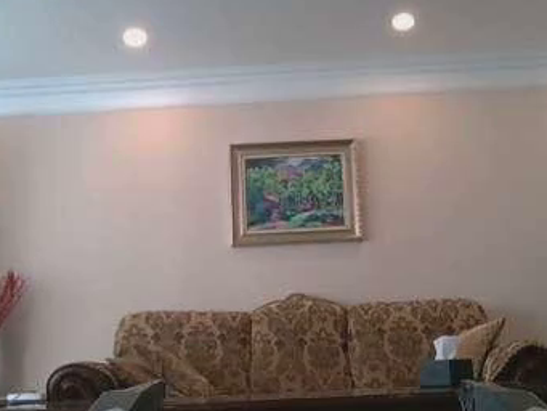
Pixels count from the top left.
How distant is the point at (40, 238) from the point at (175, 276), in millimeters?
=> 868 mm or so.
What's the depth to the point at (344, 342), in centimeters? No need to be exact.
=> It's about 329 cm away.
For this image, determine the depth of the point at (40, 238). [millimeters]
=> 3824 mm.
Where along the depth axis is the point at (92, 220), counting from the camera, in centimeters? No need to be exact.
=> It's 384 cm away.
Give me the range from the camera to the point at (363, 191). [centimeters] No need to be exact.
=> Approximately 382 cm.
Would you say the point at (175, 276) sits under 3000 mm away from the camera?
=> nope
